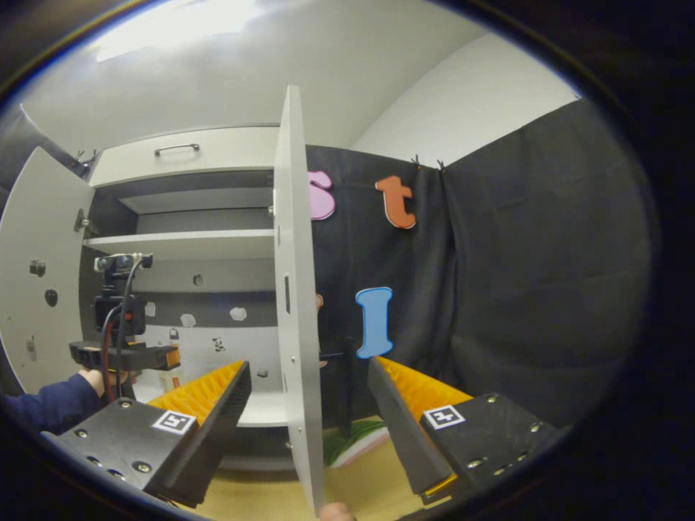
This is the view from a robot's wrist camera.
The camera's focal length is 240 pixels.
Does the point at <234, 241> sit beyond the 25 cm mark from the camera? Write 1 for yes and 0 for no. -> 1
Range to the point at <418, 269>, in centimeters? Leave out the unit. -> 91.2
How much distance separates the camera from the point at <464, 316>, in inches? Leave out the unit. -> 34.3
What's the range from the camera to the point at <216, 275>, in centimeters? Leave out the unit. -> 62.6
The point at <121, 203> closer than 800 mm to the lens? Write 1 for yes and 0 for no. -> 1
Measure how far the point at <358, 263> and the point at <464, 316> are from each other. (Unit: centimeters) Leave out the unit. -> 52.7
